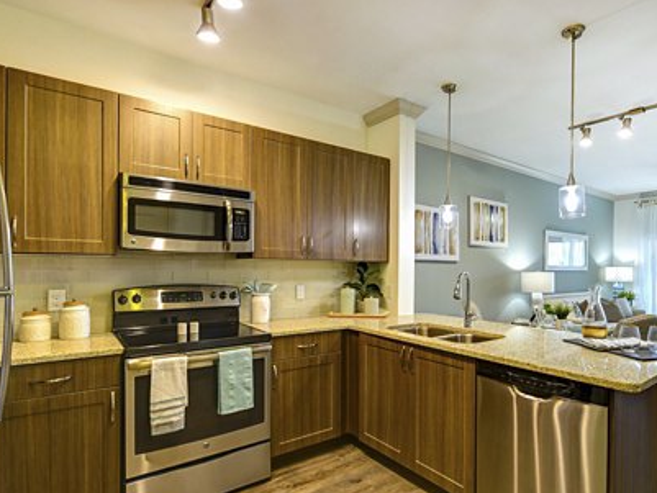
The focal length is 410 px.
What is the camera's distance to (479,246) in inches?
187

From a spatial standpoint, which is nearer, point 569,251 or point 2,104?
point 2,104

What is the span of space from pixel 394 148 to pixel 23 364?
284cm

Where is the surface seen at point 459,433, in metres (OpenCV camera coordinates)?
(0.69, 0.98, 2.01)

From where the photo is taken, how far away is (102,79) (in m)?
2.86

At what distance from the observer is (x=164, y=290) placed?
282 cm

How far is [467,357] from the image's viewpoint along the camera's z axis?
6.51 ft

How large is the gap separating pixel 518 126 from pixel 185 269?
330 centimetres

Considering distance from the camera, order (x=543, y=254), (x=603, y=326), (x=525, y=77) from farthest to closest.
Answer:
1. (x=543, y=254)
2. (x=525, y=77)
3. (x=603, y=326)

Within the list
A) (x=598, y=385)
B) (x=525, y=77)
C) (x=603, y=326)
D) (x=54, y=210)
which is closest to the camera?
(x=598, y=385)

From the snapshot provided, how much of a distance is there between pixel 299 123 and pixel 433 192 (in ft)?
5.38

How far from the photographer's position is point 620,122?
11.7 feet

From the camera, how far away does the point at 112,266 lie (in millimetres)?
2806

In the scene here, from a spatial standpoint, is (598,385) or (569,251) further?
(569,251)

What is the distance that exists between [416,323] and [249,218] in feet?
4.53

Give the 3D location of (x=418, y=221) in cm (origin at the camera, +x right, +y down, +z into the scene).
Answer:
(95, -25, 417)

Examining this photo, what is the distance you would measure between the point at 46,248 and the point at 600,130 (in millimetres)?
4579

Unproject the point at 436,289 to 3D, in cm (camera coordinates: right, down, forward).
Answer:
(120, 47, 433)

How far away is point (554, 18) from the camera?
7.22 ft

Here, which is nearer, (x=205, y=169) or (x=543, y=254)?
(x=205, y=169)

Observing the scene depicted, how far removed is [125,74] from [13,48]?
52 centimetres

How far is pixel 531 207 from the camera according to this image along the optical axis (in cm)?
547

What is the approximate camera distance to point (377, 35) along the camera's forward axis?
2.56m
